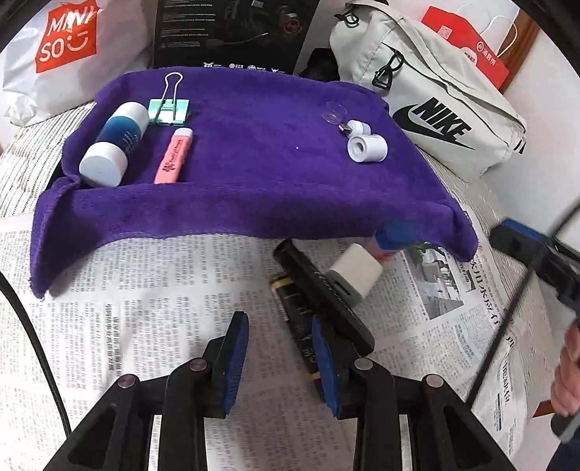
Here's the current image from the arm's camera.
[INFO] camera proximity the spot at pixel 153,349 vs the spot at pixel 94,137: The spot at pixel 153,349.
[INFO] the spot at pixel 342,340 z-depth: 0.090m.
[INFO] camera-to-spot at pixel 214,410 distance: 0.059m.
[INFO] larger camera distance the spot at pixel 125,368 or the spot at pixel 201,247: The spot at pixel 201,247.
